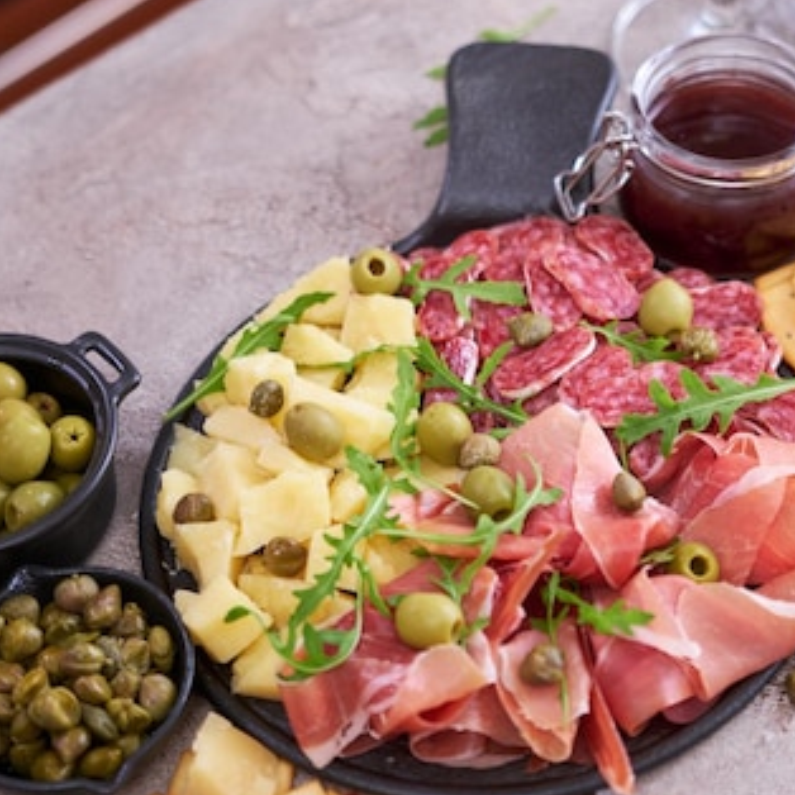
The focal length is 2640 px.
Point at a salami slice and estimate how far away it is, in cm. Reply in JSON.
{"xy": [543, 363], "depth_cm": 97.9}
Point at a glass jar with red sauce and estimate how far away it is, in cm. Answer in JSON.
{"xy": [722, 153], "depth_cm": 103.6}
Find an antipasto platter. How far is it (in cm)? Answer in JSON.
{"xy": [553, 462], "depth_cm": 93.5}
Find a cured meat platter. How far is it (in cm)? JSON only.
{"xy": [474, 196], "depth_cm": 105.3}
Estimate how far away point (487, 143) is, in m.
1.067
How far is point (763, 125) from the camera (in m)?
1.032
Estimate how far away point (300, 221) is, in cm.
109.2
